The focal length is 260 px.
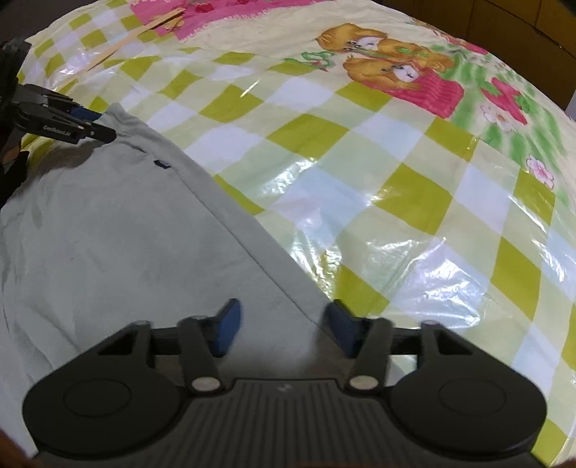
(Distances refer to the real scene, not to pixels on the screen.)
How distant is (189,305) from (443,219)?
0.624 ft

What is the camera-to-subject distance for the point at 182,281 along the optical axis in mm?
161

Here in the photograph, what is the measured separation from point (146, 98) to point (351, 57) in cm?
32.2

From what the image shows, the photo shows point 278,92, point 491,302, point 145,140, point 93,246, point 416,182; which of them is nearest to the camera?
point 491,302

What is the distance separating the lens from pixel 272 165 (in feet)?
0.701

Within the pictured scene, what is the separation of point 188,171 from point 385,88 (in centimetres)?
26.0

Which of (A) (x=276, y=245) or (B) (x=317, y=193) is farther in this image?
(B) (x=317, y=193)

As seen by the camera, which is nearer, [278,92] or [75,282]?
[75,282]

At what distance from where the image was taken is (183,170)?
0.704 ft

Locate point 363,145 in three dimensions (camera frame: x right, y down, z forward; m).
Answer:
(0.070, -0.084, 0.223)

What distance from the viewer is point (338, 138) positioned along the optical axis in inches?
9.01

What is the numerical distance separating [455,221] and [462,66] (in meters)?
0.423

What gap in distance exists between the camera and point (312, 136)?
0.759ft

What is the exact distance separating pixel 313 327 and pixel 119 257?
14.4 cm

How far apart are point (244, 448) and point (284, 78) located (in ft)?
1.170

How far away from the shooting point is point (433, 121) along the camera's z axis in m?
0.244

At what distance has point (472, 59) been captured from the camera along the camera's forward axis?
41.9 centimetres

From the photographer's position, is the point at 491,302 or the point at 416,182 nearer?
the point at 491,302

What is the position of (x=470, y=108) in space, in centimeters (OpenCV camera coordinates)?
(24.6, -17.4, 26.1)

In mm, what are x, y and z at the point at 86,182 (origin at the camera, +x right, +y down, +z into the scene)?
(-205, -60, 220)

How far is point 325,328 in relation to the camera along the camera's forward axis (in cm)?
14.4

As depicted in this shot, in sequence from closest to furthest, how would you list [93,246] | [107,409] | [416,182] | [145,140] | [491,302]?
[107,409]
[491,302]
[93,246]
[416,182]
[145,140]

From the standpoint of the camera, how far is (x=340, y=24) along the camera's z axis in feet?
1.522
